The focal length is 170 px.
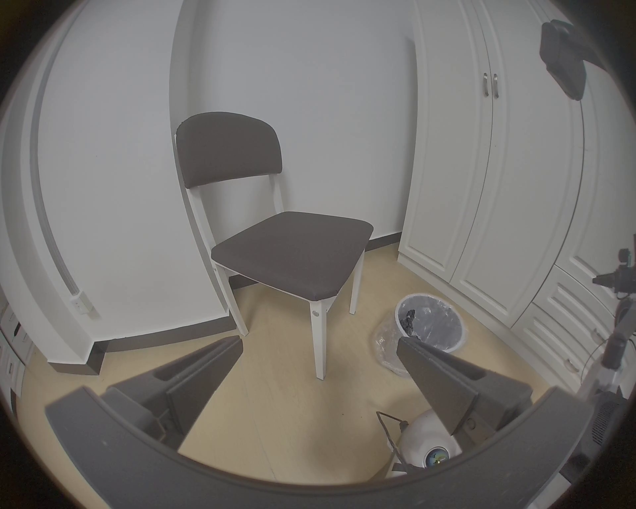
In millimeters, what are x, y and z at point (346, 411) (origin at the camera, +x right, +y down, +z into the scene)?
(90, 490, 417)

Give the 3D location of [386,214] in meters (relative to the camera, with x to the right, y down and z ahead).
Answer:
(0.495, -0.295, 1.177)

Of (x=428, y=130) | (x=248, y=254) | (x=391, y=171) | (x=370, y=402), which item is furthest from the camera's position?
(x=391, y=171)

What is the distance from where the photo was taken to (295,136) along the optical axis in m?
0.691

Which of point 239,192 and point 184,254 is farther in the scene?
point 239,192

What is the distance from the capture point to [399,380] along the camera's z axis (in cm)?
48.8

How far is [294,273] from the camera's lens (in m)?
0.324

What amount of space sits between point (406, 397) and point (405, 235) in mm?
872

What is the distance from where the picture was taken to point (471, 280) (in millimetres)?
658

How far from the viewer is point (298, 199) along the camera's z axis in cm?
85.6

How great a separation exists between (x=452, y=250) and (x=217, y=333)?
1.200 meters

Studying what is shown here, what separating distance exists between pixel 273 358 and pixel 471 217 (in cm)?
103.6

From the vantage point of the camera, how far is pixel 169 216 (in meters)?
0.396

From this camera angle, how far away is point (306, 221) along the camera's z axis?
56.3 centimetres

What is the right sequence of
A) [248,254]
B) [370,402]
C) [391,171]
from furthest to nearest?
[391,171], [370,402], [248,254]

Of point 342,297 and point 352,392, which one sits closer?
point 352,392

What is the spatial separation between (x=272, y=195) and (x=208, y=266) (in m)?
0.369

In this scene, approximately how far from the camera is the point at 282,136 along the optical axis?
0.669m

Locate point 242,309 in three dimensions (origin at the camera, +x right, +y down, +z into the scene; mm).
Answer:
(-381, 270, 793)

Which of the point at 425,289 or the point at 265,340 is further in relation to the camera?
the point at 425,289

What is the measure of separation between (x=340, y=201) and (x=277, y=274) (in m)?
0.757

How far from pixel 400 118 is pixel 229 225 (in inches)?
47.20

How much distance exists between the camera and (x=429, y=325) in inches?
20.58
